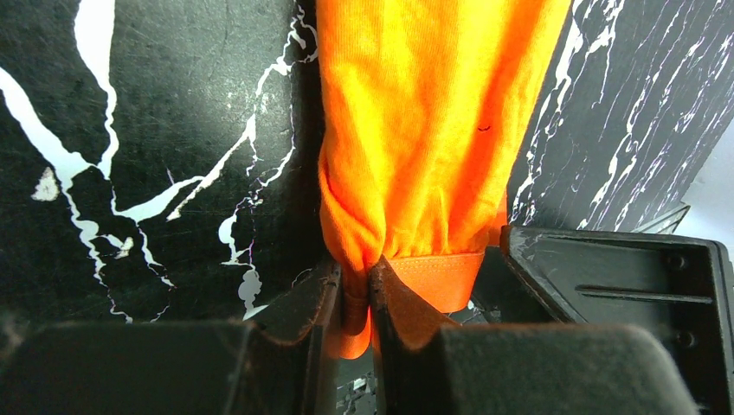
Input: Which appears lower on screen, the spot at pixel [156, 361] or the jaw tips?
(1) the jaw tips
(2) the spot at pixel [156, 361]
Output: (2) the spot at pixel [156, 361]
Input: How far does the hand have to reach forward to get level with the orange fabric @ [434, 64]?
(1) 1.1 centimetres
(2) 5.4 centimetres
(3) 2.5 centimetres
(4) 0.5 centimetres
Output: (3) 2.5 centimetres
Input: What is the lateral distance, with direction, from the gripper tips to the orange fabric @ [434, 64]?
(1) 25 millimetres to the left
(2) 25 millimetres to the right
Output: (2) 25 millimetres to the right
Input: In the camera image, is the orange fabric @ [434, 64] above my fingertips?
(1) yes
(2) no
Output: (1) yes
